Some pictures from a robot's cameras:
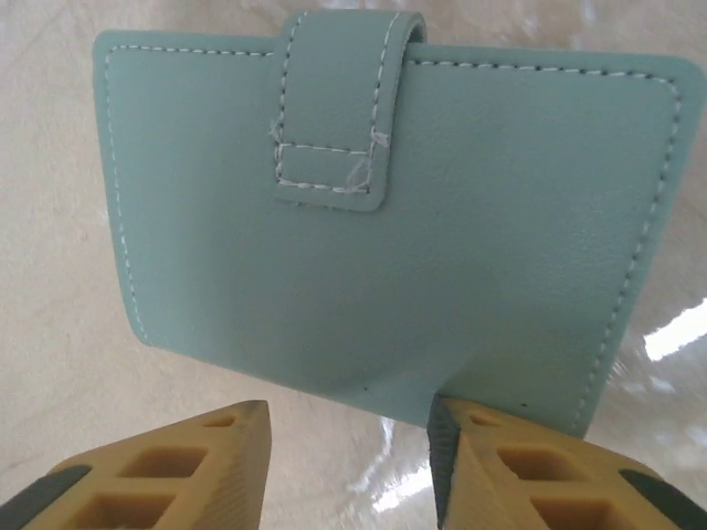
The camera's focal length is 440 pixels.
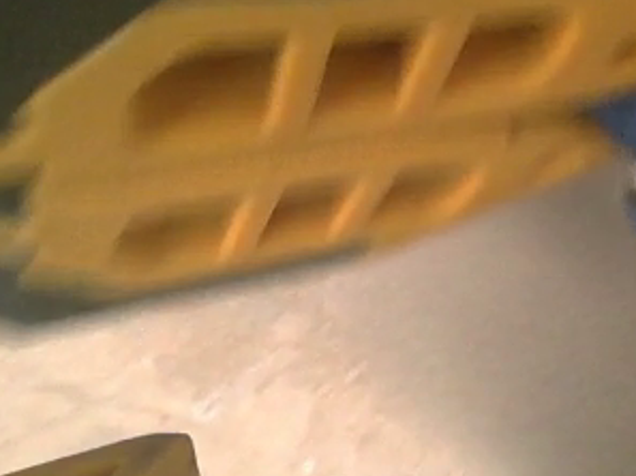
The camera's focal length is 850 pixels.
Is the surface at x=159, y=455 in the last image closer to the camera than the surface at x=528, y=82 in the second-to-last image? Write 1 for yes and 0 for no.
0
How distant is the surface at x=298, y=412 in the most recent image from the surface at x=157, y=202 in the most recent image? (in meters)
about 0.134 m
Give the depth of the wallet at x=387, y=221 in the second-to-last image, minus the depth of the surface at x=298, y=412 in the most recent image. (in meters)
-0.120 m
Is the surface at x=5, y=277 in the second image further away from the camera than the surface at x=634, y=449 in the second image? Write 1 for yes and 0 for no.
0
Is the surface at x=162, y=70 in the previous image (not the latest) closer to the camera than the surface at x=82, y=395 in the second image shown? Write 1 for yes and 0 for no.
1
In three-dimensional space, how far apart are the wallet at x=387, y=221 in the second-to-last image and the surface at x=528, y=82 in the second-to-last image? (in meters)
about 0.030 m
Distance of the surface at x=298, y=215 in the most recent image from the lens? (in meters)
about 0.079 m
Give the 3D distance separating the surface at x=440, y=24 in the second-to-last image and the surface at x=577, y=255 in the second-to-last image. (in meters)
about 0.053 m
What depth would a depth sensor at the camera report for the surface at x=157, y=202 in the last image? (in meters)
about 0.066 m
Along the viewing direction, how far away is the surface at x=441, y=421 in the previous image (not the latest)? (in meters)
about 0.085 m
